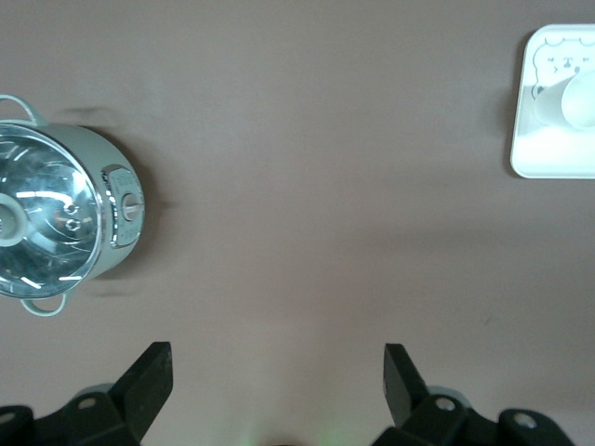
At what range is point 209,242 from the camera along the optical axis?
2.038ft

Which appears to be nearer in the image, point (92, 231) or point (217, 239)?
point (92, 231)

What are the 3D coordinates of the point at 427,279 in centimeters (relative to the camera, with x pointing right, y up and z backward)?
(21.9, -9.0, -62.1)

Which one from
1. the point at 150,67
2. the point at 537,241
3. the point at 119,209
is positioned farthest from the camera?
the point at 537,241

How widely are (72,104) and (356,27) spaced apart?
1.526 ft

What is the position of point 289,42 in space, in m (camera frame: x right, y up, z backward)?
(-0.017, 0.282, -0.546)

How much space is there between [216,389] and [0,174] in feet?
1.65

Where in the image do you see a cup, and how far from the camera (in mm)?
(573,98), 481 mm

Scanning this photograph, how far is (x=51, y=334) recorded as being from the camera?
67.2cm

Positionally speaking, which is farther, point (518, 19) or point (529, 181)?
point (529, 181)

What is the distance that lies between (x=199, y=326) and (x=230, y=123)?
0.36 m

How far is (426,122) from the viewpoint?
0.56 m

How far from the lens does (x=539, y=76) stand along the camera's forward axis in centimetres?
54.0

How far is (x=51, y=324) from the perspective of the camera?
668 millimetres

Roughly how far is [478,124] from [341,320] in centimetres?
39.6

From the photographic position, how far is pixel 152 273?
638 millimetres

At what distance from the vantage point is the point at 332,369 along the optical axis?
26.26 inches

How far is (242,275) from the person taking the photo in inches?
24.88
